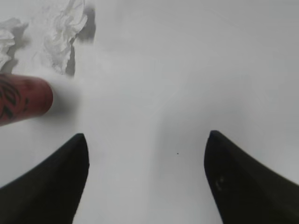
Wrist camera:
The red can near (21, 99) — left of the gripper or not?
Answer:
yes
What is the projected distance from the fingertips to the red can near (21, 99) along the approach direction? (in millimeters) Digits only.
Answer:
109
